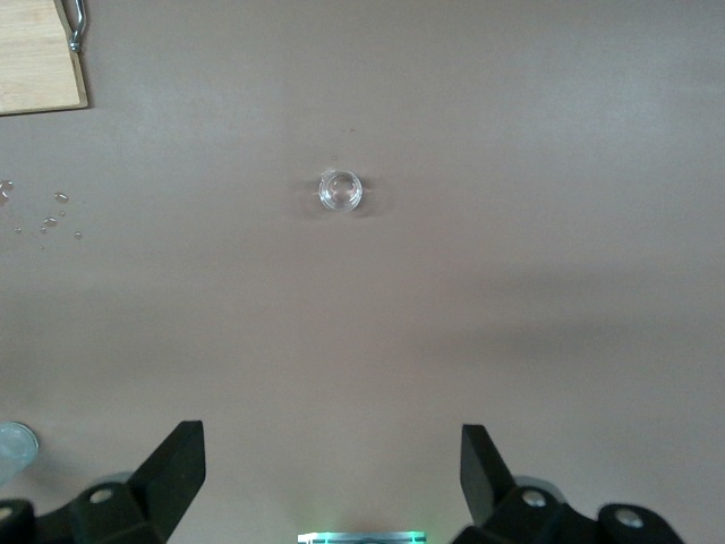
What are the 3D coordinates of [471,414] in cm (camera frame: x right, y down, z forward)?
(15.2, 20.0, 62.3)

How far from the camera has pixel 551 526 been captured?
0.315 feet

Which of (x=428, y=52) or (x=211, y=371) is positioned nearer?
(x=428, y=52)

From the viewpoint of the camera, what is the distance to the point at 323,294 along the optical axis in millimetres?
582

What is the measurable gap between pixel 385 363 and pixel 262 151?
322 mm

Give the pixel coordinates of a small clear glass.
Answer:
(340,189)

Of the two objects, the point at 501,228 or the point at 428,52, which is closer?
the point at 428,52

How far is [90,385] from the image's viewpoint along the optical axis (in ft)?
2.008

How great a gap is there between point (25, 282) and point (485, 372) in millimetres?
632

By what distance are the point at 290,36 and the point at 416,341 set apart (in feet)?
1.351

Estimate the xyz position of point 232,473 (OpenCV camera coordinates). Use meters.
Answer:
(-0.196, 0.295, 0.645)

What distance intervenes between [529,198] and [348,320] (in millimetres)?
282

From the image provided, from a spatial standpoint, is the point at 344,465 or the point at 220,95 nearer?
the point at 220,95

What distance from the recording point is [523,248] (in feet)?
1.867

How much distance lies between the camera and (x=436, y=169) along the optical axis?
1.792 ft

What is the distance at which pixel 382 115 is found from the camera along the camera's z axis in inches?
20.92

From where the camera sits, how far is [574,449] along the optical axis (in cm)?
63.6

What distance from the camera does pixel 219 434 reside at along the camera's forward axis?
630 millimetres
